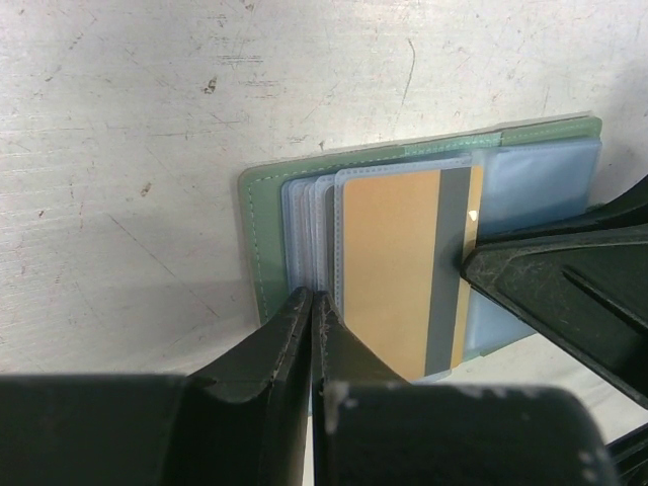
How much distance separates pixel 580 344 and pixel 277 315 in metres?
0.12

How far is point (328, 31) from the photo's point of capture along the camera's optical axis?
5.00 inches

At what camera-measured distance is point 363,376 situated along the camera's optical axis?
0.08 m

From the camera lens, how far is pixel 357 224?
142 mm

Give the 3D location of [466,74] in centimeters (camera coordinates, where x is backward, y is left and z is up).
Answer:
(-15.3, -5.0, 5.9)

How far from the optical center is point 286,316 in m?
0.11

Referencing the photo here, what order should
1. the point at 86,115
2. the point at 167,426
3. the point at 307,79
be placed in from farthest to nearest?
the point at 307,79 → the point at 86,115 → the point at 167,426

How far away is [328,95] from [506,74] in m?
0.07

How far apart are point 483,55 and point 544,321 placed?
3.86 inches

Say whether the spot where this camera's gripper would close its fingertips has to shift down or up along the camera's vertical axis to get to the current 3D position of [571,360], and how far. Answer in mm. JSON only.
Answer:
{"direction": "down", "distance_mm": 55}

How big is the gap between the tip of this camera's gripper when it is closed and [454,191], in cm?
6.1

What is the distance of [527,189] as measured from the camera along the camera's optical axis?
0.583ft

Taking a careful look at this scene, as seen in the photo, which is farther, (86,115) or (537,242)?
(537,242)

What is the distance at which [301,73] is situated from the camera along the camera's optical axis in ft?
0.42

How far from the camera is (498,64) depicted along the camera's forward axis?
157 millimetres

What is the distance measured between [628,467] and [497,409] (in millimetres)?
489

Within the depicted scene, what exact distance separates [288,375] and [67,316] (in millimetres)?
85

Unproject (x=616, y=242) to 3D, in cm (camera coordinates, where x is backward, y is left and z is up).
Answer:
(-15.2, -10.3, 0.0)

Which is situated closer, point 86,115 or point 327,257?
point 86,115

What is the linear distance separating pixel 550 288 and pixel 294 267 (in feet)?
0.30

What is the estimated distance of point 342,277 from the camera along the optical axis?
0.485ft

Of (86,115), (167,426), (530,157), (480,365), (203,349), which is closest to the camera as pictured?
(167,426)

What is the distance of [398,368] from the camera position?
171 mm

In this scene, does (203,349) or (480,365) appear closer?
(203,349)

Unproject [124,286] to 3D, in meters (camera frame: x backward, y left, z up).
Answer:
(-0.131, 0.060, -0.013)

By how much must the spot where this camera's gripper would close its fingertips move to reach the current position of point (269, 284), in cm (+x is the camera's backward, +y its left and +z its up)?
(-0.3, 1.5, 0.5)

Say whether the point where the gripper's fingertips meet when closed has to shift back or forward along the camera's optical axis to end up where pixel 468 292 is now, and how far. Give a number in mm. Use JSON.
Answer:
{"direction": "forward", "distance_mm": 22}
